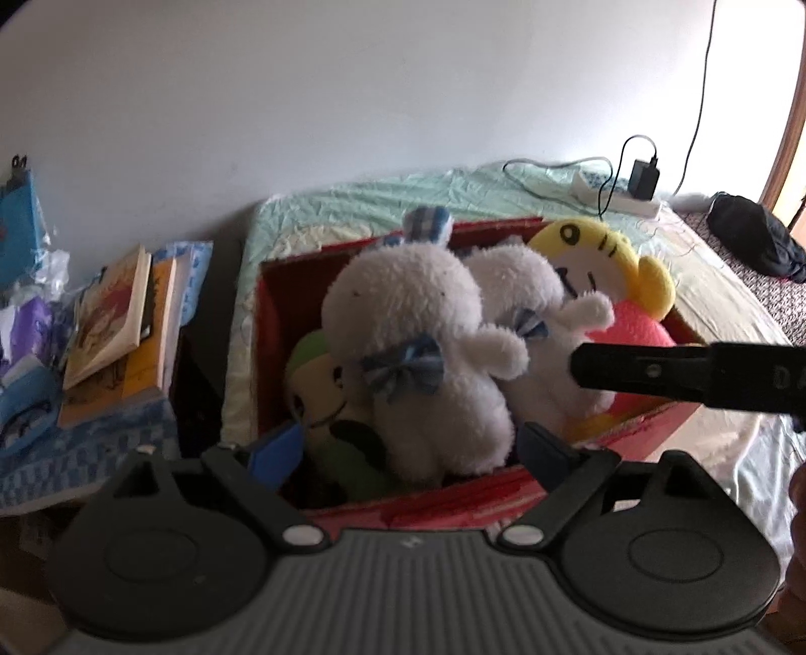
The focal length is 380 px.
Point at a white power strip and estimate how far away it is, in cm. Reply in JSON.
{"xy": [586, 183], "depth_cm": 56.2}
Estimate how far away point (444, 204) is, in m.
0.555
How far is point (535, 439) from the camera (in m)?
0.119
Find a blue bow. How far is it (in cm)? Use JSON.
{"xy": [412, 365], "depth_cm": 16.3}
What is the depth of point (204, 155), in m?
0.490
